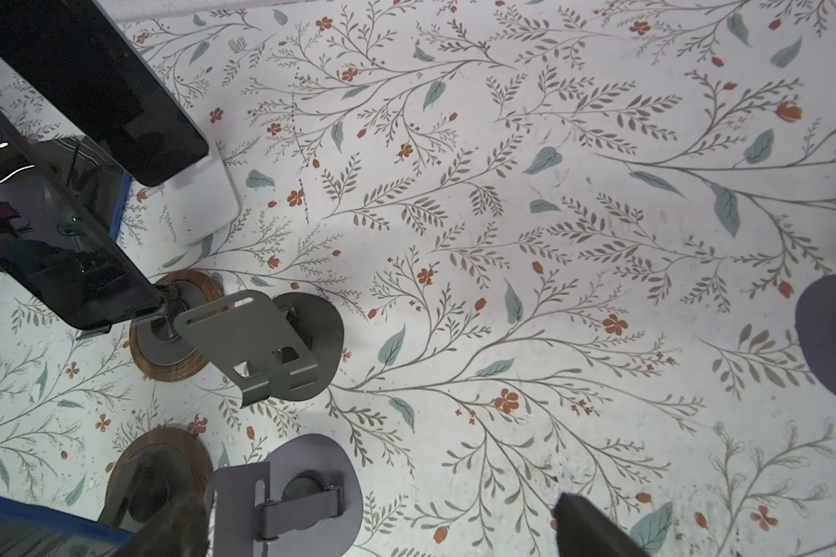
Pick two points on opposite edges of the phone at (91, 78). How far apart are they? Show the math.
Physical size ≈ 7.0 cm
Endpoints: (57, 107), (131, 46)
Apparent size = sqrt((131 - 57)^2 + (107 - 46)^2) = 96 px
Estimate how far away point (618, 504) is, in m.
0.24
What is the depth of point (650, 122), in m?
0.31
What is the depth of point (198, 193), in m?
0.38
